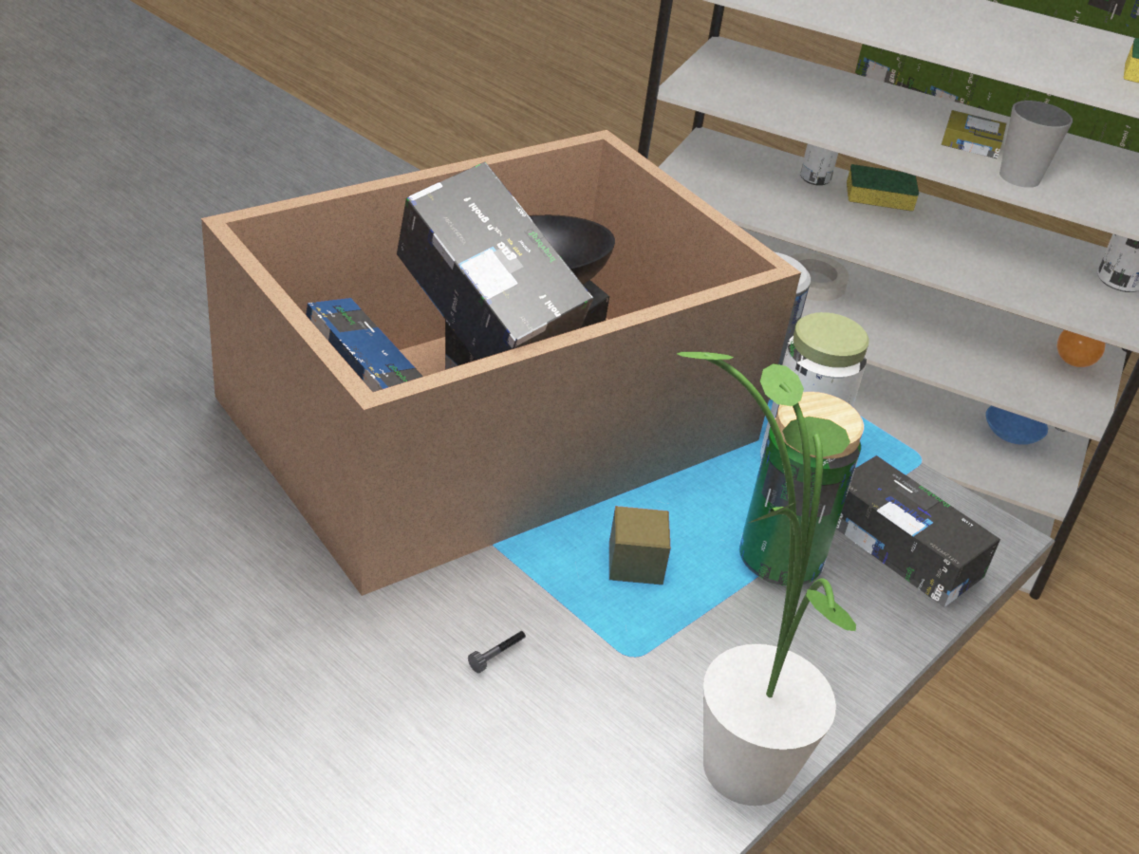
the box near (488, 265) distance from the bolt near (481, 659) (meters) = 0.27
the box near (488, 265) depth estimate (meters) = 0.92
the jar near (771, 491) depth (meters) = 0.95
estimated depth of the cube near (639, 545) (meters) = 0.96
